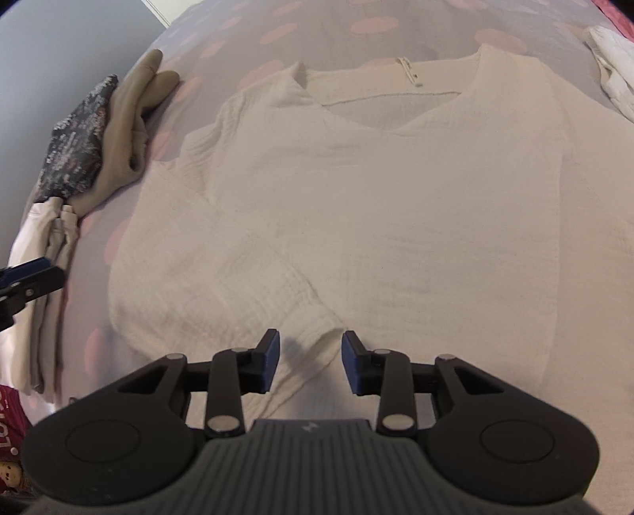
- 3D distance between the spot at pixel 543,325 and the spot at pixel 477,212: 92 mm.
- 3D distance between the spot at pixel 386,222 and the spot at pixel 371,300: 59 mm.
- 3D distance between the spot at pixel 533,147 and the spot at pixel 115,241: 481 mm.
